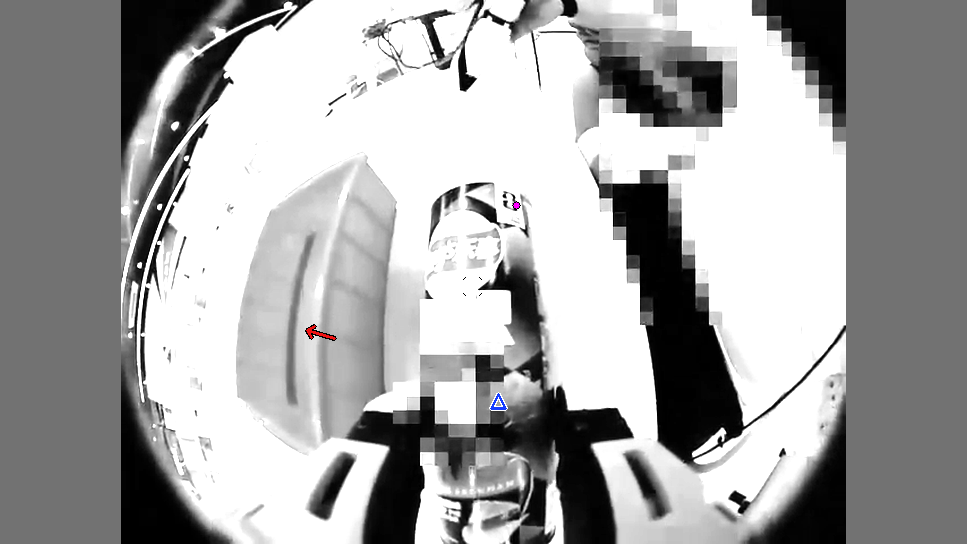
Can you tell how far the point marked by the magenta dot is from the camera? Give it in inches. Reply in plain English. About 4.8 inches.
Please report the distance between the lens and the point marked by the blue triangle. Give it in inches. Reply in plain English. Depth: 3.3 inches.
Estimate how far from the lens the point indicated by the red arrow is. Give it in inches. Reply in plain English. The depth is 7.6 inches.
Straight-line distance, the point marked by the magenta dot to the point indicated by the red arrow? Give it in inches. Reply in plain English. roughly 9.4 inches
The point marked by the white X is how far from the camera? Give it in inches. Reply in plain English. I'd estimate 4.0 inches.
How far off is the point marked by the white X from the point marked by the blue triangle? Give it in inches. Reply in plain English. About 1.9 inches.
